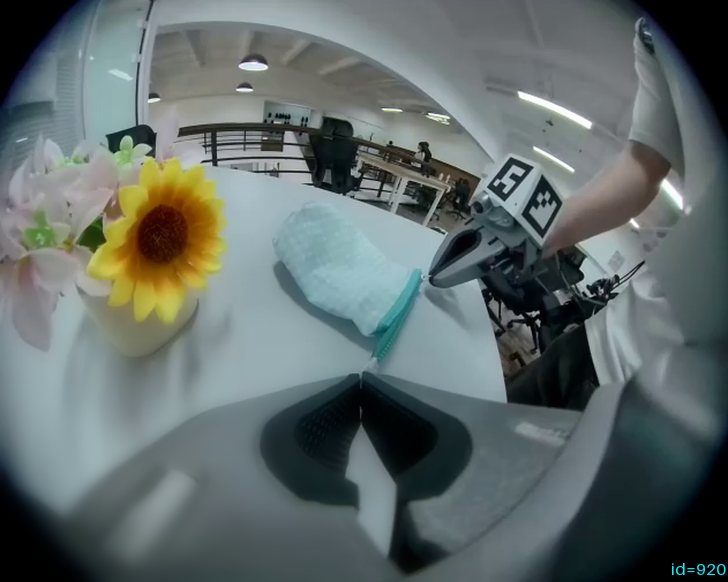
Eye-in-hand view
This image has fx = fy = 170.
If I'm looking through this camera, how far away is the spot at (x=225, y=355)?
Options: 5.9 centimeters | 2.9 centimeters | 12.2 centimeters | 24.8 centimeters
12.2 centimeters
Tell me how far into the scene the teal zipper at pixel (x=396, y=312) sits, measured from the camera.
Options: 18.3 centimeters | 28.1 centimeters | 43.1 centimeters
18.3 centimeters
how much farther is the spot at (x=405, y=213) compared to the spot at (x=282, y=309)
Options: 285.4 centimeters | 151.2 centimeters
285.4 centimeters
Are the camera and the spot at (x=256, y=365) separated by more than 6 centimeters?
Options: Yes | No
Yes
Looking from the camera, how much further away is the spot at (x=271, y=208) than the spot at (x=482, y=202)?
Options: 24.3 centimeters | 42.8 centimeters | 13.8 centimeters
13.8 centimeters
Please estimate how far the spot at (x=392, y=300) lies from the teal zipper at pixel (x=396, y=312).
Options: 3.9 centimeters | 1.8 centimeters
1.8 centimeters
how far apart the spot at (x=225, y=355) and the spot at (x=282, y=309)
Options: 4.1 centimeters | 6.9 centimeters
6.9 centimeters
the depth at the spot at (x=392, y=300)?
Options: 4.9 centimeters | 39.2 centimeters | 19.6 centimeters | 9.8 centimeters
19.6 centimeters
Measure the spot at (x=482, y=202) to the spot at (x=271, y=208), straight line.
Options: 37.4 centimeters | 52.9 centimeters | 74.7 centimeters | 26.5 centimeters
37.4 centimeters
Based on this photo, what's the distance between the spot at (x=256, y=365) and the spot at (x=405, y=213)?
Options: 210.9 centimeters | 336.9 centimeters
336.9 centimeters
